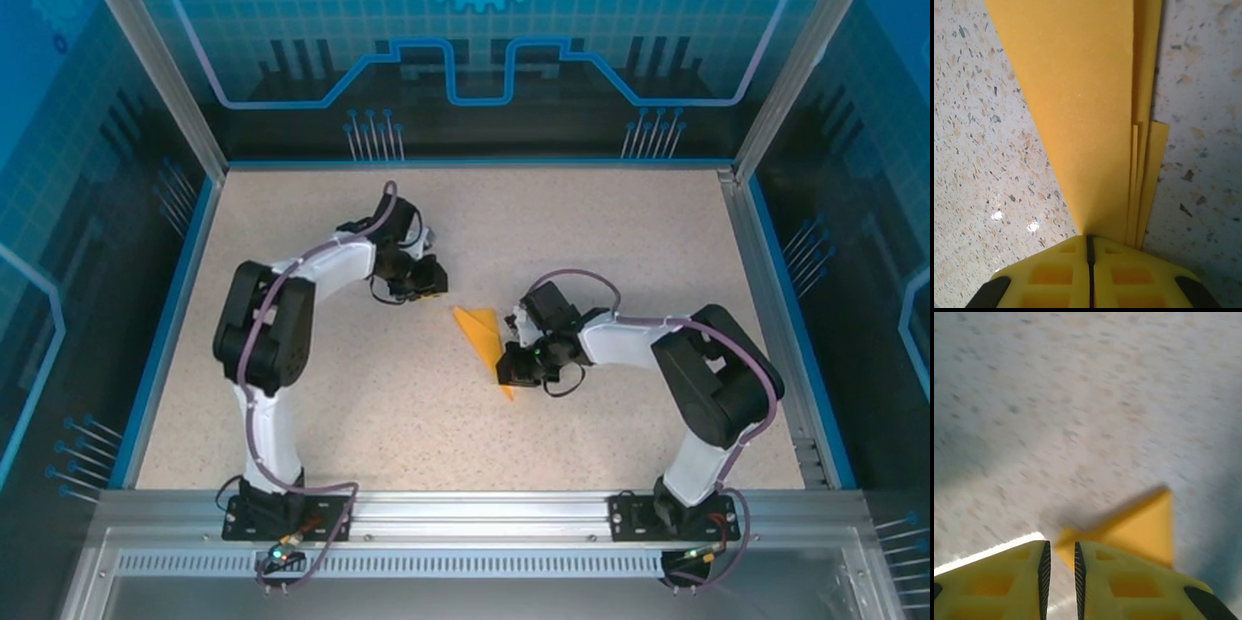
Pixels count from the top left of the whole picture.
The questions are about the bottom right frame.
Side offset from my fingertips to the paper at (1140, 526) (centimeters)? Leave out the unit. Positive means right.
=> 4.5
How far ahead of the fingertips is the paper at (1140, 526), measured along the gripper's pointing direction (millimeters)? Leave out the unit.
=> 63
